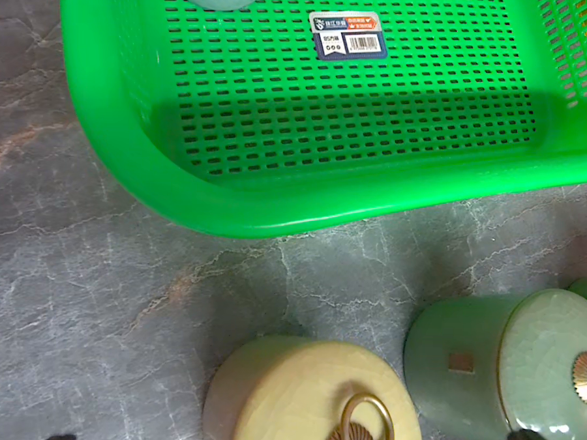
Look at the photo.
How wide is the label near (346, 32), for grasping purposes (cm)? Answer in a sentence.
The physical width of the label near (346, 32) comes out to 3.4 centimeters.
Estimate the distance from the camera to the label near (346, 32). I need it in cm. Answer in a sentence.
The distance between the lens and the label near (346, 32) is 30.8 centimeters.
